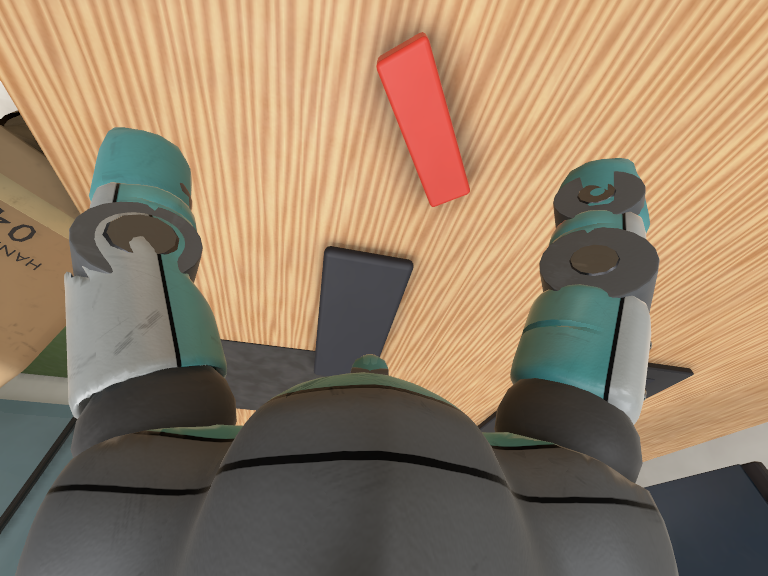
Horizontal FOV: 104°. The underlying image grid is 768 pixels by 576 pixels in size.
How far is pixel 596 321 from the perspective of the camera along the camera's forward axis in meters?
0.060

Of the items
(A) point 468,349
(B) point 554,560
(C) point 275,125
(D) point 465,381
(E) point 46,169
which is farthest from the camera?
(D) point 465,381

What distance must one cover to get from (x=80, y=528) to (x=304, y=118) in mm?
367

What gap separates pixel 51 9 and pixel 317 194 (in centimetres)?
27.6

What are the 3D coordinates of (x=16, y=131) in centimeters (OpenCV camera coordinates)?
(-62.1, -26.5, 50.6)

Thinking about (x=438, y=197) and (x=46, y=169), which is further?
(x=46, y=169)

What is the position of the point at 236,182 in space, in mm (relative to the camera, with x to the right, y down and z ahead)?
(-190, -136, 385)

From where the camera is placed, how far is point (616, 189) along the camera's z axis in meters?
0.081

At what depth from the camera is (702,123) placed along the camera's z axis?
0.327 m

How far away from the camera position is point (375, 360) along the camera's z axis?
175mm

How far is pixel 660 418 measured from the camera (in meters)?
0.919

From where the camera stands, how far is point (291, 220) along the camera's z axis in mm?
425

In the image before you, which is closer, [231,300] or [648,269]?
[648,269]

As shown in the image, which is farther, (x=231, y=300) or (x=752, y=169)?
(x=231, y=300)

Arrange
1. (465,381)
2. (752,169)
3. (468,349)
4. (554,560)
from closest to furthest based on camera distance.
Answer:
(554,560) < (752,169) < (468,349) < (465,381)

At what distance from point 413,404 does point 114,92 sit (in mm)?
457

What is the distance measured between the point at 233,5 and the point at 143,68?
11.7cm

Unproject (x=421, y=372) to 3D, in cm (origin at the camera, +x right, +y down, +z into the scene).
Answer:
(9.2, 20.8, 73.5)

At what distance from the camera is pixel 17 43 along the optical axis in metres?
0.286

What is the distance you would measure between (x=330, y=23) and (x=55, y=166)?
38.5 centimetres

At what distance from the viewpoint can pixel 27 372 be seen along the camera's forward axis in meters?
2.276

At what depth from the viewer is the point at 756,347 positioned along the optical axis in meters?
0.635

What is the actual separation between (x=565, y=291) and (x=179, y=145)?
1.426 ft
